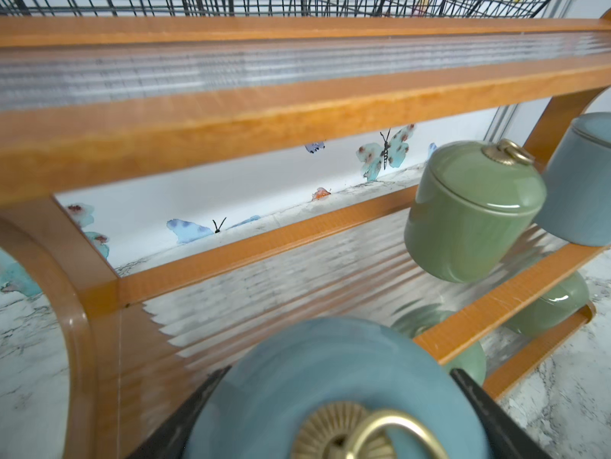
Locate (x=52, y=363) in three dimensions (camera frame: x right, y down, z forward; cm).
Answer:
(-27.3, 13.6, 31.1)

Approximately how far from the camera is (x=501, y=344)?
302 millimetres

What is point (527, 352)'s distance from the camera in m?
0.281

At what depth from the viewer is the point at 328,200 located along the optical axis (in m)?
0.497

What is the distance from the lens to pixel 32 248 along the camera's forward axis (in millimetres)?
121

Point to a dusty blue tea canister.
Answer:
[320, 369]

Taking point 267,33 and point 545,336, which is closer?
point 267,33

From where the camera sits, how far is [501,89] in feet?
0.270

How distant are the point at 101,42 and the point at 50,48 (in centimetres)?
1.5

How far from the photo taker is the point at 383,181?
544mm

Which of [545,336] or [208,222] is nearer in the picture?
[545,336]

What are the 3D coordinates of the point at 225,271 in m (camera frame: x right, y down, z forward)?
(-0.059, 0.029, 0.200)

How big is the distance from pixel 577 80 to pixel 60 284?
0.243 metres

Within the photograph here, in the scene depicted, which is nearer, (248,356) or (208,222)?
(248,356)

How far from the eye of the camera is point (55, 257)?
129 millimetres

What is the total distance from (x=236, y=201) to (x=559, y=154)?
1.300 feet

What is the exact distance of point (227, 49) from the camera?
11.1 centimetres

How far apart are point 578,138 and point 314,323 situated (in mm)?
273
